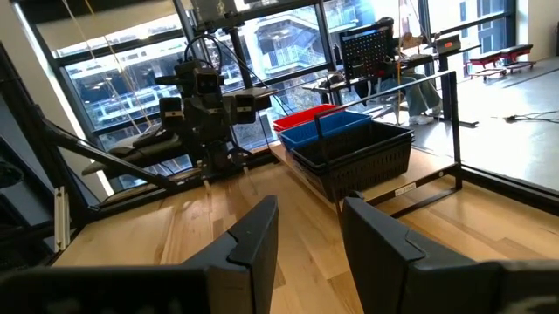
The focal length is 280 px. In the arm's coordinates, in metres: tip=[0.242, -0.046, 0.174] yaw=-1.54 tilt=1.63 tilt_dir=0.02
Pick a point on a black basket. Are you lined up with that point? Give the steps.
Black basket: at (369, 152)
Going straight down, the gripper lands: below the image
Offset right in the image ≈ 0.086 m
Offset up in the image ≈ 0.267 m
Image right, in the arm's axes = (cos(yaw), sin(yaw)) = (cos(-1.54), sin(-1.54)) = (0.031, -1.000)
Image up, in the arm's axes = (-sin(yaw), cos(yaw)) = (1.000, 0.031)
Move = offset right · image right + offset up · image up = 0.086 · (0.031, -1.000) + 0.267 · (1.000, 0.031) = (0.270, -0.078) m
Goal = tip + move = (0.242, -0.046) + (0.270, -0.078) = (0.512, -0.124) m
Length of the move = √(0.270² + (-0.078)²) = 0.281 m
Lined up (within 0.02 m)? 0.281 ≥ 0.02, so no
